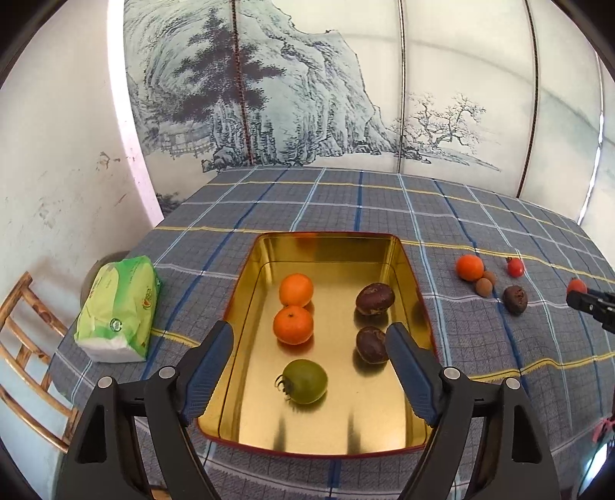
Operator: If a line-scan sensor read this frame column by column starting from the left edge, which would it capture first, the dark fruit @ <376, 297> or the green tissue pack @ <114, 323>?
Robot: The green tissue pack.
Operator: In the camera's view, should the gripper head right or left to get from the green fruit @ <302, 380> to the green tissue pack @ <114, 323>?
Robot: Left.
